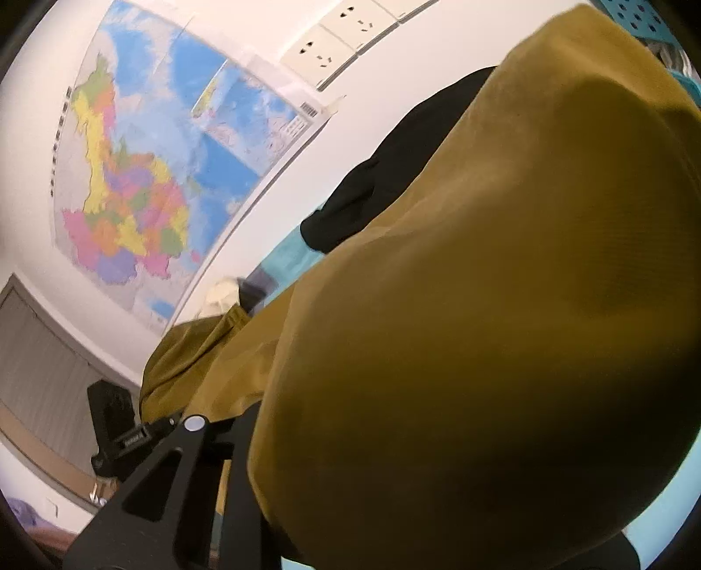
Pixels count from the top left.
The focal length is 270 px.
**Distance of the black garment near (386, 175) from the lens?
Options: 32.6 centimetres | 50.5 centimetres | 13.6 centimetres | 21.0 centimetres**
32.6 centimetres

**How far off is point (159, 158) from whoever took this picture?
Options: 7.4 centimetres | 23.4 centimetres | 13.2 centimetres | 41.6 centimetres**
41.6 centimetres

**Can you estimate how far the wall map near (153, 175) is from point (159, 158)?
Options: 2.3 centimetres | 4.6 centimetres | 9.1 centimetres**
4.6 centimetres

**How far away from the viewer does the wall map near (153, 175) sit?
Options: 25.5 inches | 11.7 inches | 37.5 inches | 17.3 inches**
17.3 inches

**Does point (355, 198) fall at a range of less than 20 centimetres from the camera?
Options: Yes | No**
No

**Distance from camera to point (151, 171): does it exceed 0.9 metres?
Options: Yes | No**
No

